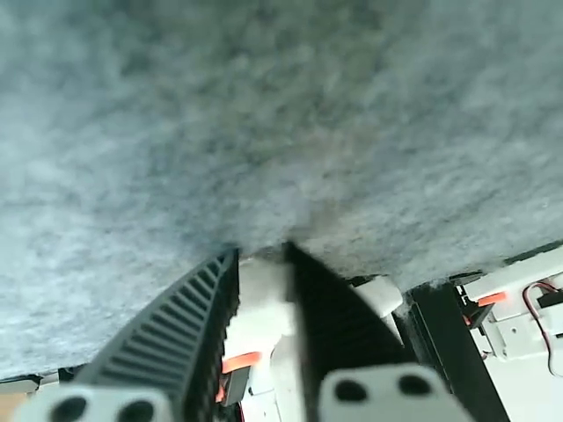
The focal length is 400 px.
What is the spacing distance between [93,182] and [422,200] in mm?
89

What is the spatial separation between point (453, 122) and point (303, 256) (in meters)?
0.058

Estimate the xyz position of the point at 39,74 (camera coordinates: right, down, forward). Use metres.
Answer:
(-0.030, -0.017, 0.049)

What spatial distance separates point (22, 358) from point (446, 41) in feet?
0.655

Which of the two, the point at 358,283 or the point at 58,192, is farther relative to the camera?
the point at 358,283

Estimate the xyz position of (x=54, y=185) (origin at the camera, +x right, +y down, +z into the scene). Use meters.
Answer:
(-0.039, -0.004, 0.069)

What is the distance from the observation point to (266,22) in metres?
0.050

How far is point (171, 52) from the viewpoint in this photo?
0.167 feet

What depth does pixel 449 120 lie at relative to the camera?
0.263 feet

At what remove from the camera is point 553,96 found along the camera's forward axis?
0.264 ft

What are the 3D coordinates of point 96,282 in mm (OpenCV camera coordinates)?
(-52, 20, 113)

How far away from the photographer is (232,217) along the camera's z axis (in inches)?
3.82

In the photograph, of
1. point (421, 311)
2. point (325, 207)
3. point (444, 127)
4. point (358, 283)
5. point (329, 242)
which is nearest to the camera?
point (444, 127)

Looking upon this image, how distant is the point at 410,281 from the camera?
9.54 inches

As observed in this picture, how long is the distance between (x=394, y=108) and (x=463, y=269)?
0.210m

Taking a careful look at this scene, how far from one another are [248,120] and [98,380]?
5.9 cm

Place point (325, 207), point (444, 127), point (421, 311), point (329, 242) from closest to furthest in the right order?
point (444, 127)
point (325, 207)
point (329, 242)
point (421, 311)

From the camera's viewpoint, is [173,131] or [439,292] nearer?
[173,131]

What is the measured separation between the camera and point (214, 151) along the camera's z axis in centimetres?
7.1

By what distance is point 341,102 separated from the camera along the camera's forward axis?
0.067 m

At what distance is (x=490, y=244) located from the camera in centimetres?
20.2

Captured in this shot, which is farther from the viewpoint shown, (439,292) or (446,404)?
(439,292)
